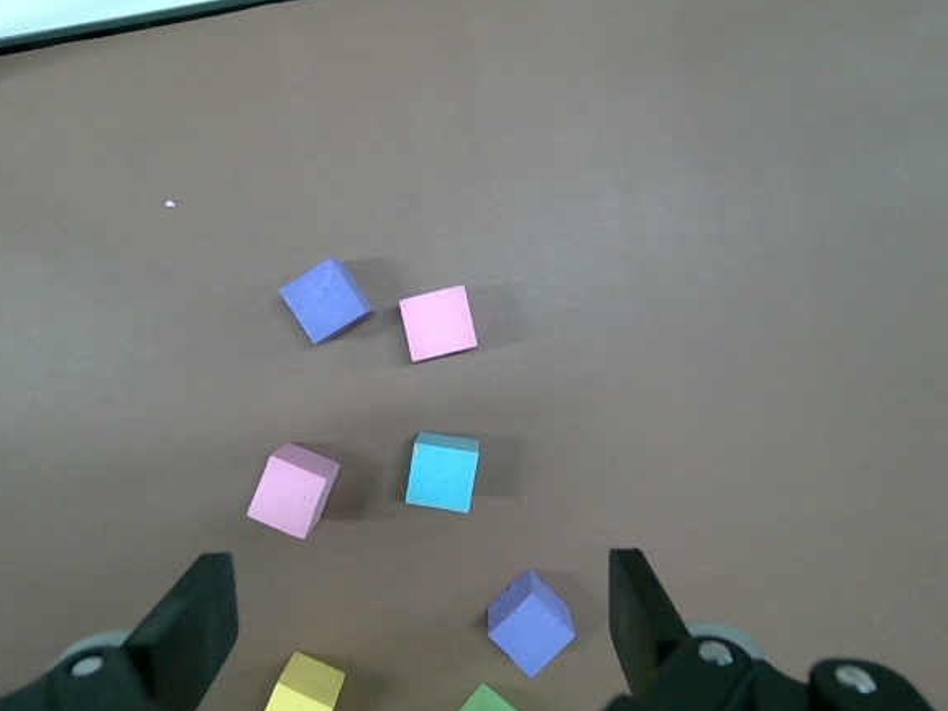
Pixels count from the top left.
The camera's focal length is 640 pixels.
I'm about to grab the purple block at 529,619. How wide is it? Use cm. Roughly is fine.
7
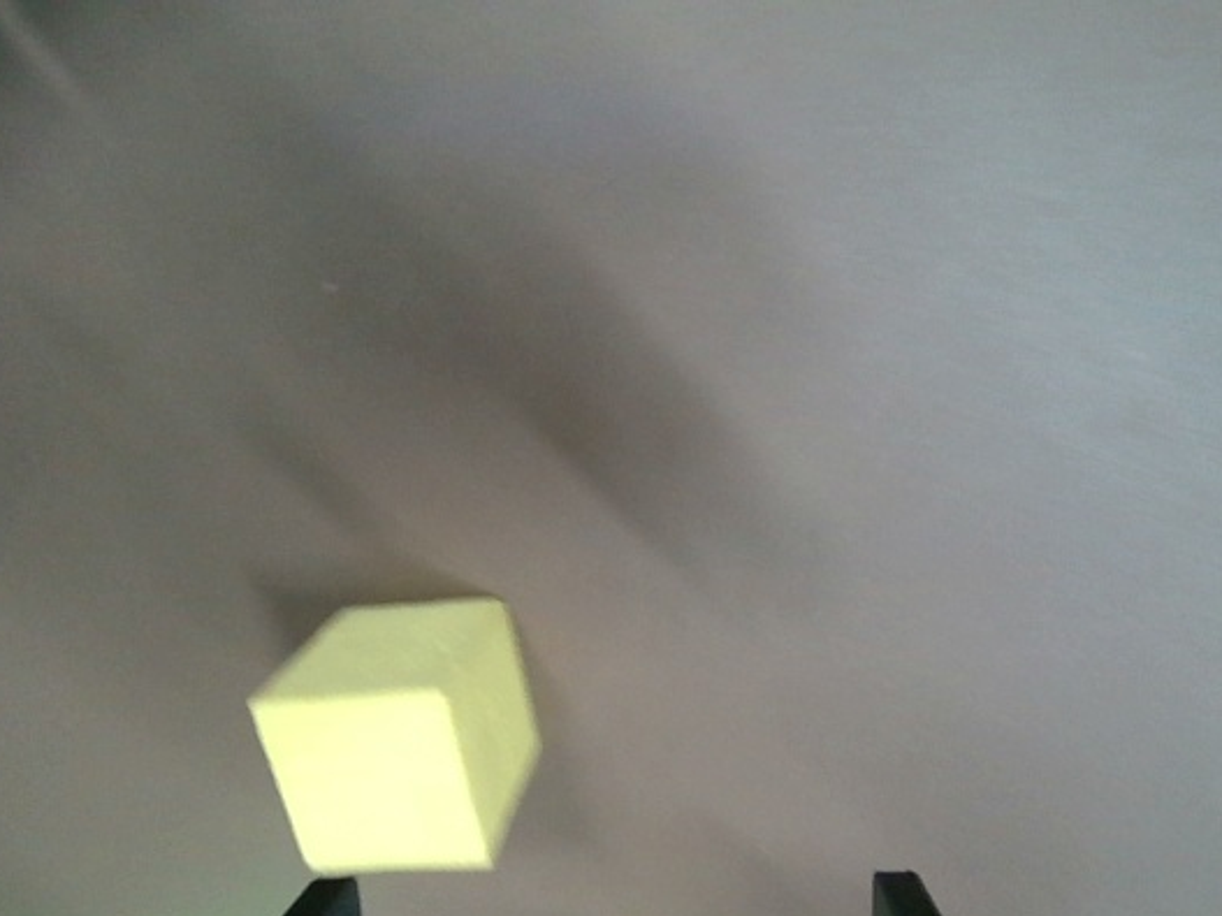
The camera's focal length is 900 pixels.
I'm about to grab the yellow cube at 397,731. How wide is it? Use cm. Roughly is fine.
9
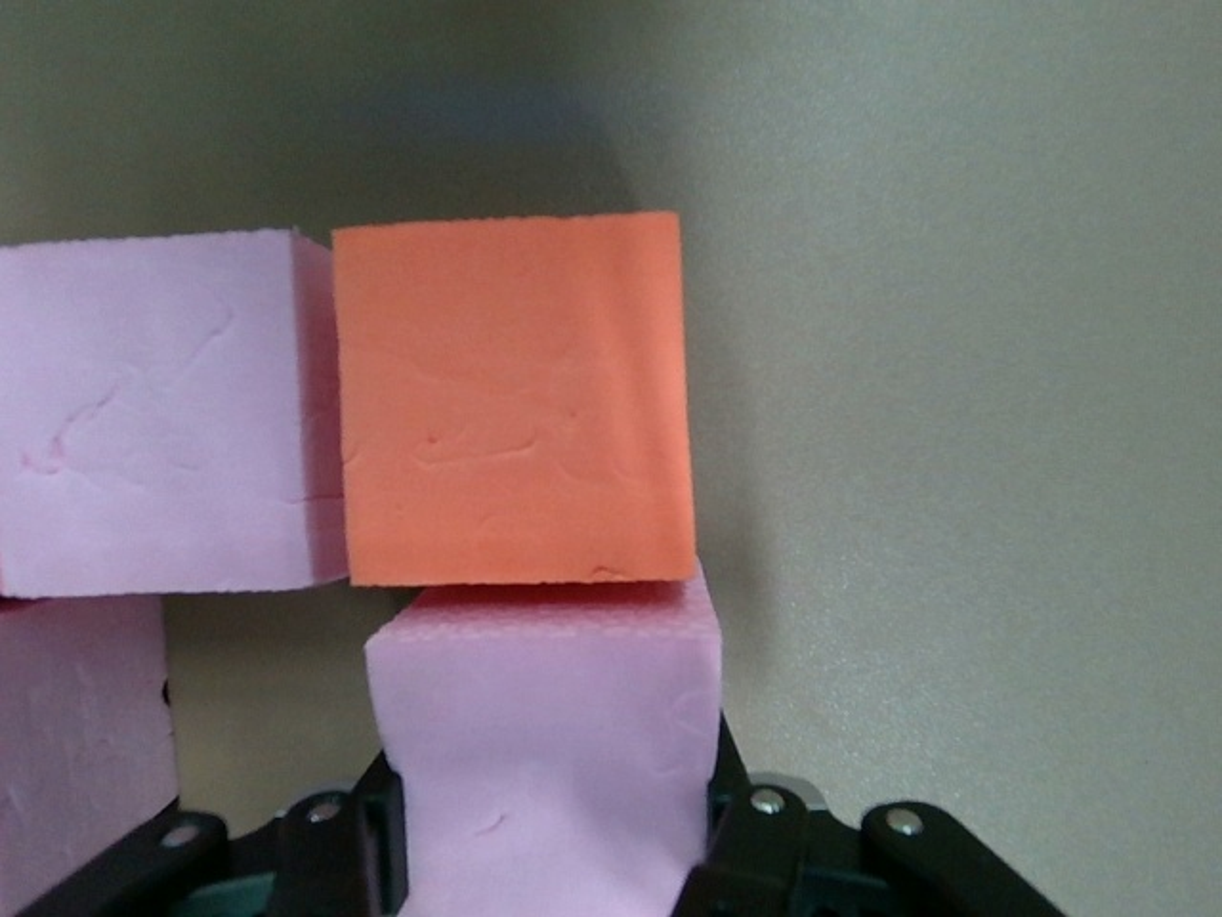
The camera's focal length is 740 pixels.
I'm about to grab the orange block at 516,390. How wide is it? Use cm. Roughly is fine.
6
